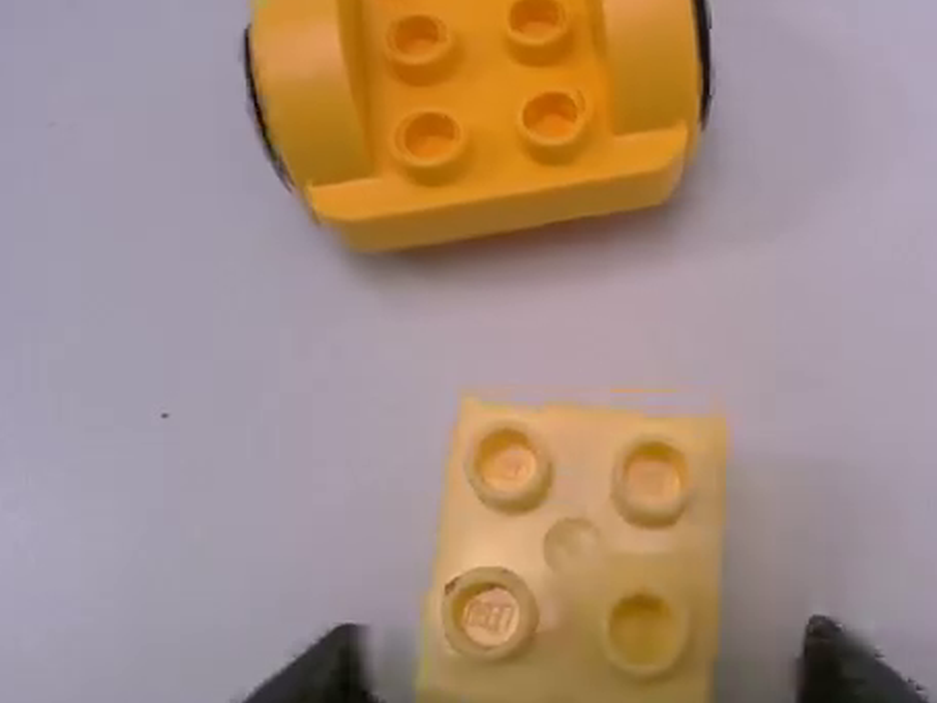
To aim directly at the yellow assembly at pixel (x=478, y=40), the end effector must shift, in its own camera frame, up.
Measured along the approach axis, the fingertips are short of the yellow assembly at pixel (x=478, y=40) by 5.0 cm.
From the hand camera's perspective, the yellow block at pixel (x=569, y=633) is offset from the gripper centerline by 1.0 cm up.
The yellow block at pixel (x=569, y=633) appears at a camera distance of 8.6 cm.
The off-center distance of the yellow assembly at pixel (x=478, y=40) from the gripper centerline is 1.5 cm to the left.
